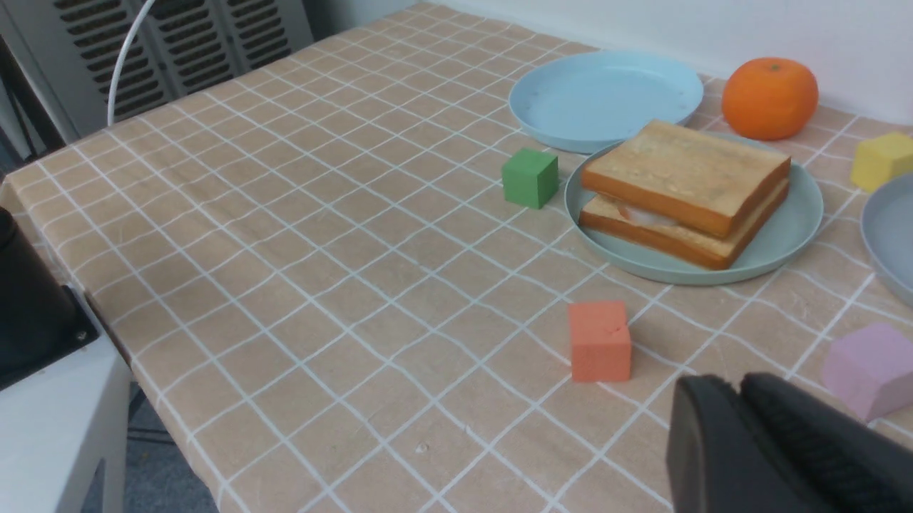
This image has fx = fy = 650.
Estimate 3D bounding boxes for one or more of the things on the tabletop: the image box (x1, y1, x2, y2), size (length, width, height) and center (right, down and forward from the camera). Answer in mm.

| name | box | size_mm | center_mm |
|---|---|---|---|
| red block | [568, 301, 631, 382] | [34, 34, 34] | [87, 55, 394] |

